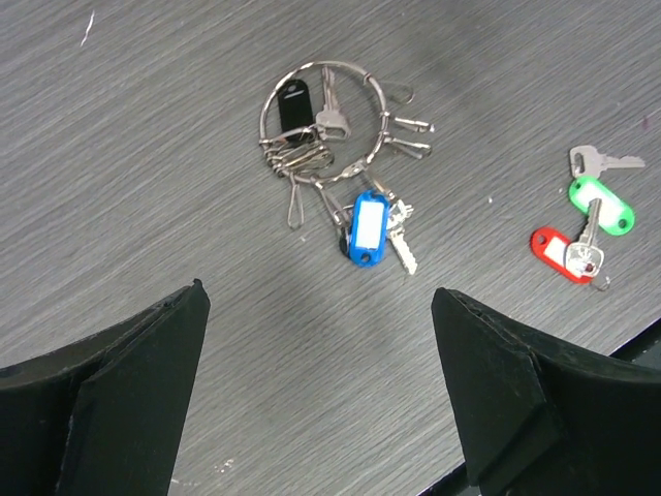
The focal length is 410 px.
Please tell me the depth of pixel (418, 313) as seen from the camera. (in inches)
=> 10.2 inches or so.
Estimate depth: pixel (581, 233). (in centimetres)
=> 26.7 centimetres, roughly.
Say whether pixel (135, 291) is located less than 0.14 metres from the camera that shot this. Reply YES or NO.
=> NO
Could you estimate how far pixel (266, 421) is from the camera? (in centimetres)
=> Close to 25.0 centimetres.
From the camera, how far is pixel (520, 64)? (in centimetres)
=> About 27.8 centimetres.
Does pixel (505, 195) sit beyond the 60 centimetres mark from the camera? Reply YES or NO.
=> NO
